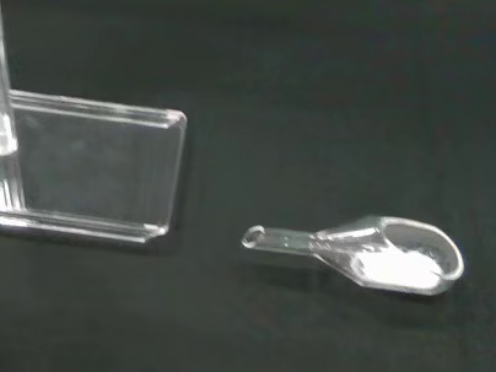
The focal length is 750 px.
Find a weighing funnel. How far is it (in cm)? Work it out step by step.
Location: (372, 253)
Opposite edges: (246, 232), (465, 265)
Apparent size = sqrt((465 - 246)^2 + (265 - 232)^2) = 221 px
True size ≈ 11.1 cm
Depth = focal length * true size / apparent size = 750 * 11.1 / 221 = 37.7 cm
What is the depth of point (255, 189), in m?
0.417
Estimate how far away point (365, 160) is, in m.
0.434
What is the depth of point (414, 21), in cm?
51.7
